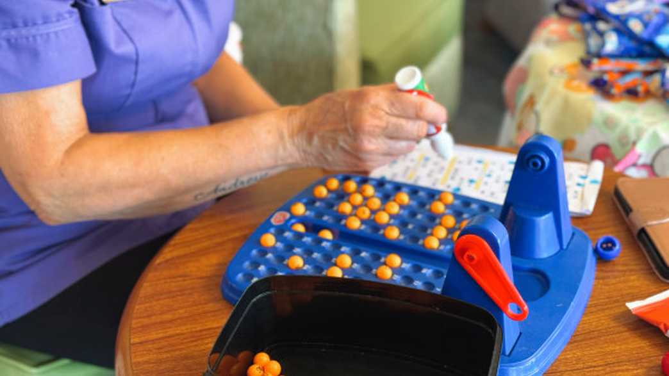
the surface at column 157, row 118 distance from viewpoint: 104.4 cm
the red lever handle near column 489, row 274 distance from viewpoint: 74.7 cm
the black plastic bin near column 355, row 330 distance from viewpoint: 78.4 cm
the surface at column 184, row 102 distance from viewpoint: 107.5 cm
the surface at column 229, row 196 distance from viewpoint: 100.1 cm
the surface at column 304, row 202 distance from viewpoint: 93.8 cm
